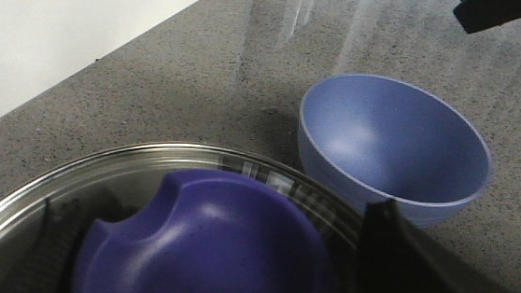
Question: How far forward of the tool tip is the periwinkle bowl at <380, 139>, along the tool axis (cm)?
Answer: 28.2

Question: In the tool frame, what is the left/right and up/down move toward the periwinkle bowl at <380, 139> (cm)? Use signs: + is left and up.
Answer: -14.4, -10.7

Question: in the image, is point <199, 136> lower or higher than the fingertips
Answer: higher

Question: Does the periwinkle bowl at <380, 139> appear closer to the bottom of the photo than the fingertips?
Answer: no

